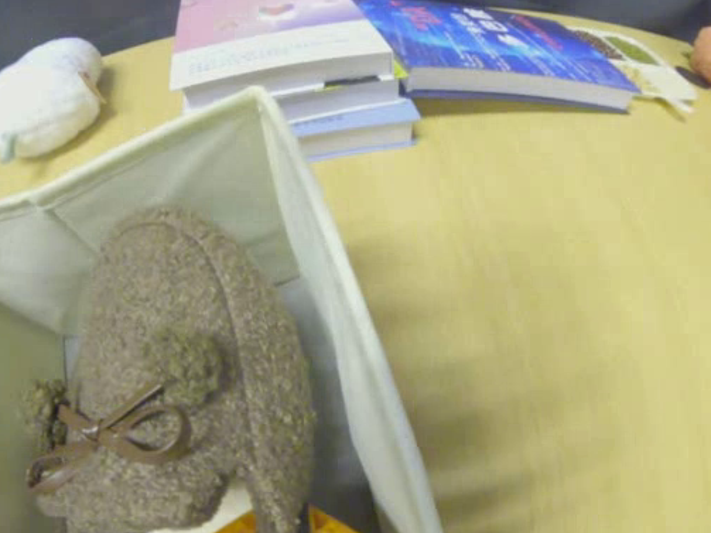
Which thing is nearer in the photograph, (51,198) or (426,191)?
(51,198)

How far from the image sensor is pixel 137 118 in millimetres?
415

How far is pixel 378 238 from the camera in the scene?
32.0 centimetres

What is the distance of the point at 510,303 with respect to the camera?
29.0 cm

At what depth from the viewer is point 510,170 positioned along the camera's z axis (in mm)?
355

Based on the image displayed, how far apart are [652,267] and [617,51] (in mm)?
377

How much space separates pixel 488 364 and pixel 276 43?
11.62 inches

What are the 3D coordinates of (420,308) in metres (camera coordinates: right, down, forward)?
(0.041, 0.030, 0.290)

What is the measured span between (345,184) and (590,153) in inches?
8.92

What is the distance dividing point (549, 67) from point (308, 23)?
21.2 cm

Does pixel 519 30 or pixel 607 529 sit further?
pixel 519 30

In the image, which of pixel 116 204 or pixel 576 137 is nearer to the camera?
pixel 116 204

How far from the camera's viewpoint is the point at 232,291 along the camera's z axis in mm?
137

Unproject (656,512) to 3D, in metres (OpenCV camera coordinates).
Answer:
(0.202, 0.162, 0.208)

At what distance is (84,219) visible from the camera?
0.173 metres

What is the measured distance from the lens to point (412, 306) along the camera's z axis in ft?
0.956

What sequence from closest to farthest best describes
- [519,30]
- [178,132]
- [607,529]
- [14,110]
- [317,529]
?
[317,529]
[178,132]
[607,529]
[14,110]
[519,30]

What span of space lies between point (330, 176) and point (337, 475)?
245 millimetres

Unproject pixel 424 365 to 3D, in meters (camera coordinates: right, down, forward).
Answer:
(0.042, 0.066, 0.269)

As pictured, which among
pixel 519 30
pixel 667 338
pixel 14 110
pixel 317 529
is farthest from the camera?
pixel 519 30

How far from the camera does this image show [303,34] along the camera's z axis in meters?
0.315

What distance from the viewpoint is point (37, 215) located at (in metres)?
0.162

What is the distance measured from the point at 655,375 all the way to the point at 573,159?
214 mm
